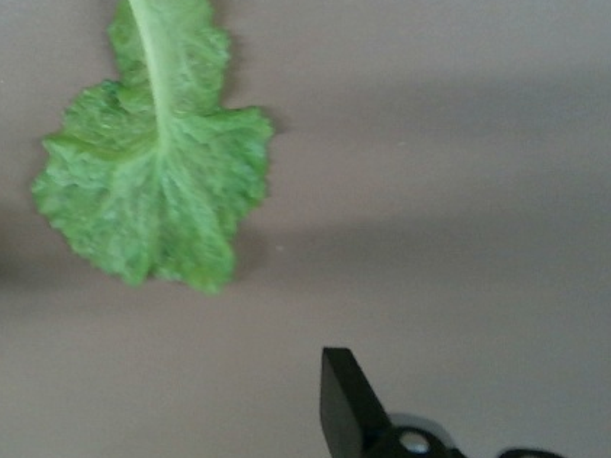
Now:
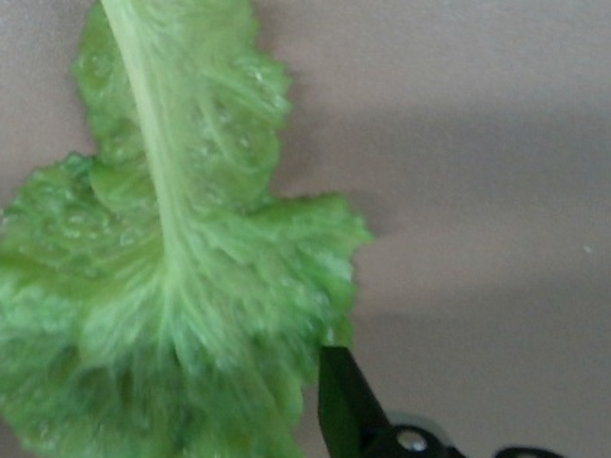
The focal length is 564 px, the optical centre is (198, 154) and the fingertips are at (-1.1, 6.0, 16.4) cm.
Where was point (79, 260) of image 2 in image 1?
[109, 141]
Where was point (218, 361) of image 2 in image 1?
[187, 199]
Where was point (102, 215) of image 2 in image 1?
[122, 116]
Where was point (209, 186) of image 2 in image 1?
[184, 99]
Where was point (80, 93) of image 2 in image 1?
[111, 45]
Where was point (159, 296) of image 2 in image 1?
[155, 160]
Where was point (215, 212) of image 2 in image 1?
[186, 113]
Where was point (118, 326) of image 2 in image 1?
[132, 176]
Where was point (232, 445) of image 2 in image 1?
[195, 251]
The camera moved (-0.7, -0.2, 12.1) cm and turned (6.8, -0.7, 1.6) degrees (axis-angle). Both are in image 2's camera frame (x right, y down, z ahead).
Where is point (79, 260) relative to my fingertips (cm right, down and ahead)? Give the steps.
In image 1: (109, 141)
Lens distortion: small
Without the rotation = (109, 141) rotated by (-6.8, 0.7, -1.6) degrees = (116, 210)
Parallax in y = 210 - 260 = -50 px
Pixels from centre = 210 - 154 = 56 px
Depth = (focal length * move down - pixels from centre * move ahead) / parallax = (564 * (-0.2) - 56 * 12.1) / (-50) = (-112.8 - 677.6) / (-50) = -790.4 / (-50) = 15.8 cm
Right of the camera = (x - centre x) * depth / focal length = (79 - 198) * 15.8 / 564 = -3.3 cm
Down from the camera = (y - centre y) * depth / focal length = (260 - 154) * 15.8 / 564 = 3.0 cm
Offset = (right, down, depth) - fingertips = (-3.3, 3.0, 15.8) - (-1.1, 6.0, 16.4) = (-2.2, -3.0, -0.6) cm
Would the fingertips close on that exact spot? no
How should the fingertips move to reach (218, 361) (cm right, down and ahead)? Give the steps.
In image 1: (187, 199)
Lens distortion: small
Without the rotation = (187, 199) rotated by (-6.8, 0.7, -1.6) degrees = (196, 268)
Parallax in y = 268 - 361 = -93 px
Pixels from centre = 268 - 154 = 114 px
Depth = (focal length * move down - pixels from centre * move ahead) / parallax = (564 * (-0.2) - 114 * 12.1) / (-93) = (-112.8 - 1379.4) / (-93) = -1492.2 / (-93) = 16.0 cm
Right of the camera = (x - centre x) * depth / focal length = (218 - 198) * 16.0 / 564 = 0.6 cm
Down from the camera = (y - centre y) * depth / focal length = (361 - 154) * 16.0 / 564 = 5.9 cm
Offset = (right, down, depth) - fingertips = (0.6, 5.9, 16.0) - (-1.1, 6.0, 16.4) = (1.7, -0.1, -0.4) cm
Would the fingertips close on that exact spot? yes
